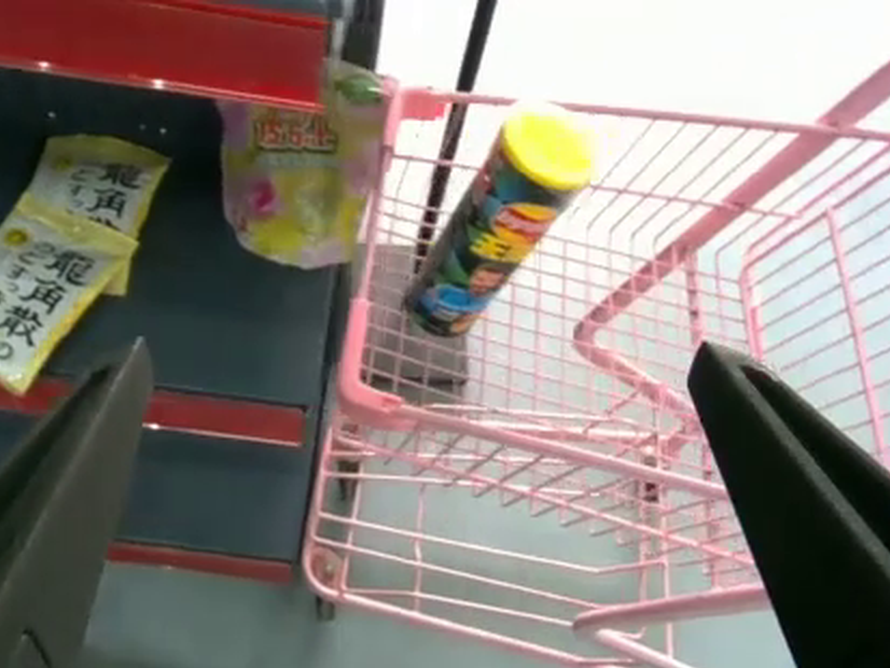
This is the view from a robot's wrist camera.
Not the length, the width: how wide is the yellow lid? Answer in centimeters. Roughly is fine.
6 cm
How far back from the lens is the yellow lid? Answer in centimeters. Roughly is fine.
45 cm
